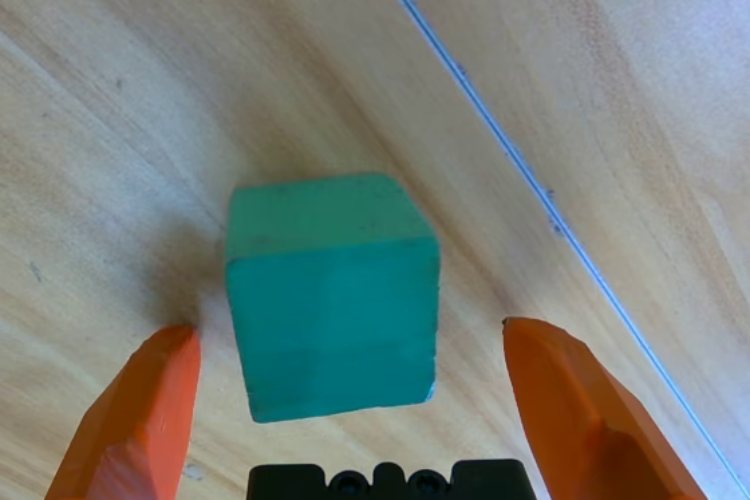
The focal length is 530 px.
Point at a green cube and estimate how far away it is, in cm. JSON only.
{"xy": [335, 258], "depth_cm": 9.7}
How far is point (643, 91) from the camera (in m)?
0.127
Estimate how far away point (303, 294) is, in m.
0.099
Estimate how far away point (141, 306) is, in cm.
14.3
